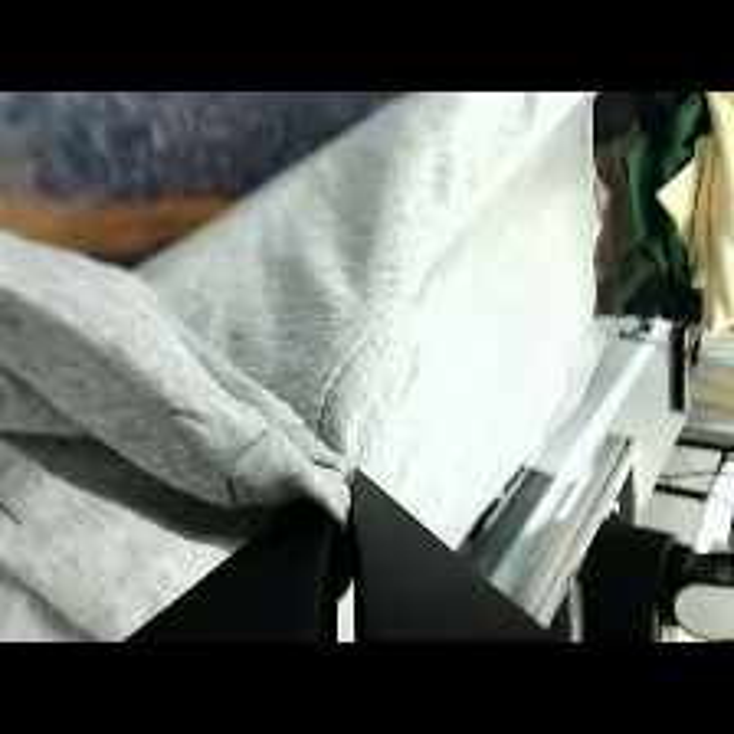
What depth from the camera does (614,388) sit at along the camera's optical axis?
0.851 m

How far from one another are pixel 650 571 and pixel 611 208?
1.163ft

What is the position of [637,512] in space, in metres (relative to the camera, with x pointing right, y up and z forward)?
(0.366, -0.165, 0.975)

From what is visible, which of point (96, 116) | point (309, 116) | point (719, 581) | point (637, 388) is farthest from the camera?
point (637, 388)

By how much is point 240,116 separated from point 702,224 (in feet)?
2.169

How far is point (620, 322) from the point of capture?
0.898m

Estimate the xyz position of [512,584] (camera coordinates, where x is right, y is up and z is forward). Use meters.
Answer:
(0.145, -0.174, 0.668)

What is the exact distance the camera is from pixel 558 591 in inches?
28.79

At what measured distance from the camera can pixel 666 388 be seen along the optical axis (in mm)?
1103

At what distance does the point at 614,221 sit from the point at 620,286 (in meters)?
0.097

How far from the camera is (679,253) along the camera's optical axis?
0.855 meters

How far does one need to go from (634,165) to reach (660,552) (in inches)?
14.68

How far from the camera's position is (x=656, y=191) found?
0.793 metres

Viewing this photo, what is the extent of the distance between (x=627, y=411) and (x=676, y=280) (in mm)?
161

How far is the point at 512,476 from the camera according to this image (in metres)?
0.681

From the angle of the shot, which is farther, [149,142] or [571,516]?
[571,516]

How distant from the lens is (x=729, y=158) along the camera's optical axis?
2.509 ft

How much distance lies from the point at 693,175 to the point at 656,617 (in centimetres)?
43.9

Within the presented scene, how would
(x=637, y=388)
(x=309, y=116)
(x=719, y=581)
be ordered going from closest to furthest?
(x=309, y=116) < (x=719, y=581) < (x=637, y=388)

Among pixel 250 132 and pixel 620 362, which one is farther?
pixel 620 362

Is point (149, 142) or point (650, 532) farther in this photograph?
point (650, 532)

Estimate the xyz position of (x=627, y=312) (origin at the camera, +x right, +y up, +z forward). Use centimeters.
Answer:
(32.8, 7.7, 90.4)

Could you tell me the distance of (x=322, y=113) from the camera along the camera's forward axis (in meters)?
0.363
